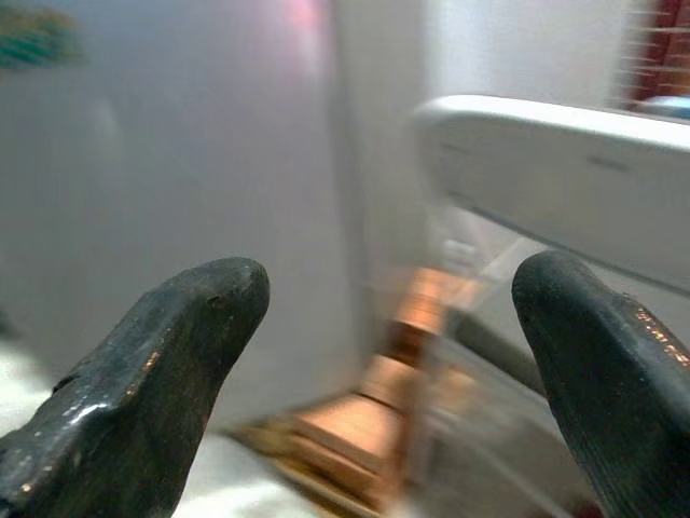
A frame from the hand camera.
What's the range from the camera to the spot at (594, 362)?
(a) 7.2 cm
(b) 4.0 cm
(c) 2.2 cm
a
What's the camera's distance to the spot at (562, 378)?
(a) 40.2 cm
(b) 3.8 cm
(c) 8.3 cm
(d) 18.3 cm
c
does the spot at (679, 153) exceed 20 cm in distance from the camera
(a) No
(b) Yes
b
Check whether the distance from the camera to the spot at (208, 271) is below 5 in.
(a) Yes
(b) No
a
